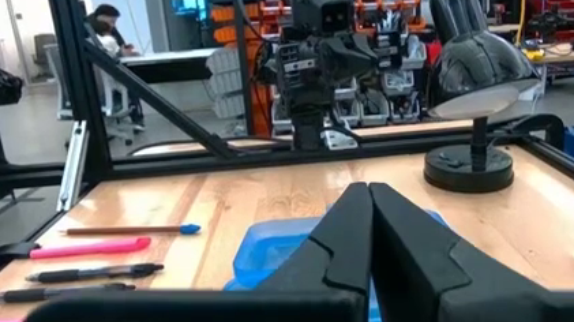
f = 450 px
<question>The black pen at pixel column 141, row 270: lateral and vertical shift needed to align the TCP? Answer in cm. Use signs: + is left and down.</question>
<answer>20.2, 24.9</answer>
<question>Need depth of the black pen at pixel column 141, row 270 from the camera. Answer in cm.</question>
<answer>45.8</answer>
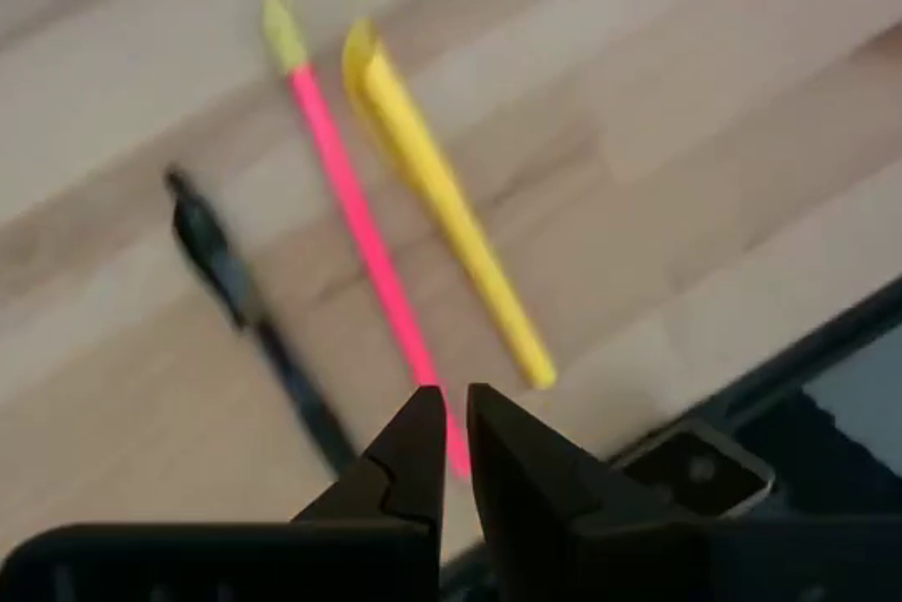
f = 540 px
<question>The black pen: lateral and vertical shift needed to align the TCP? Answer in cm. Count left and down as positive.</question>
<answer>7.2, -0.9</answer>
<question>Need depth of the black pen from the camera. Answer in cm.</question>
<answer>18.0</answer>
